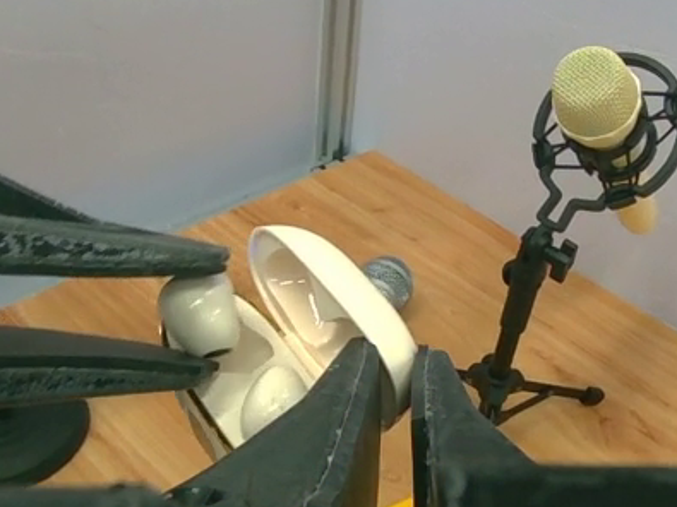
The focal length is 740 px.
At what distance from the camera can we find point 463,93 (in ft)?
2.500

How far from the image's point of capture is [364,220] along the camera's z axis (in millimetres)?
784

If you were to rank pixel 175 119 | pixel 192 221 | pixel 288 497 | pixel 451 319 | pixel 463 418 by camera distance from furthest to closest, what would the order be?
pixel 192 221
pixel 175 119
pixel 451 319
pixel 463 418
pixel 288 497

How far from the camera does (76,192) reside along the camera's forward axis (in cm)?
72.4

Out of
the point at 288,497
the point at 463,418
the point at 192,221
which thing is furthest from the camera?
the point at 192,221

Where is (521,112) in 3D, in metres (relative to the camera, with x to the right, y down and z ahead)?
(0.183, -0.140, 0.716)

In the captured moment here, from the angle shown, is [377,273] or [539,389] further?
[377,273]

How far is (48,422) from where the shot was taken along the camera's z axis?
540mm

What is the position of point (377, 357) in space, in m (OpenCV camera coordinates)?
(0.008, 0.019, 0.137)

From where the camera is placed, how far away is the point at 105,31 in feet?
2.182

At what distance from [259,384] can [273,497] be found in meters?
0.068

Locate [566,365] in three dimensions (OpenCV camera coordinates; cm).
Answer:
(20.2, 10.0, 63.1)

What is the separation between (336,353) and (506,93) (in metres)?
0.621

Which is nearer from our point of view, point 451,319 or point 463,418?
point 463,418

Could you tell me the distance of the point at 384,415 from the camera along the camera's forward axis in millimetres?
139

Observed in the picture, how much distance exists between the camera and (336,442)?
0.095m

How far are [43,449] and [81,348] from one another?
1.438 feet

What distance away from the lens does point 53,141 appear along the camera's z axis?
68.2 centimetres

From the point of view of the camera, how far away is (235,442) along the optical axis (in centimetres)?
14.2

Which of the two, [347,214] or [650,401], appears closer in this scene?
[650,401]

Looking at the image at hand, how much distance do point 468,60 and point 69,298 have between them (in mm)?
439

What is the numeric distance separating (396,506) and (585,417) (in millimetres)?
188

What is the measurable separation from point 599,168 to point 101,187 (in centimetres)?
48.9
